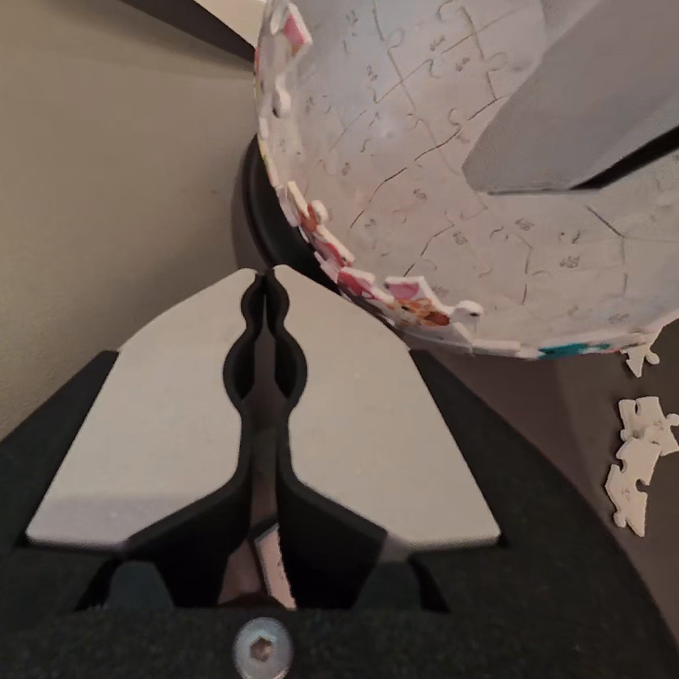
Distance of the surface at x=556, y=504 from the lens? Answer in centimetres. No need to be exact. It's about 7 centimetres away.
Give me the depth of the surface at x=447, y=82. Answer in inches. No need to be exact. 6 inches.
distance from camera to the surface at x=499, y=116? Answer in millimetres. 90 millimetres from the camera.
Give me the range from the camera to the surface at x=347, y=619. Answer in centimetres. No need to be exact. About 5 centimetres from the camera.
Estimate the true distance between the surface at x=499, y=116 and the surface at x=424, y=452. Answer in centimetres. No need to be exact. Around 6 centimetres.
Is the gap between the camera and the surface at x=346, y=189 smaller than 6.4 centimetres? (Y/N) N
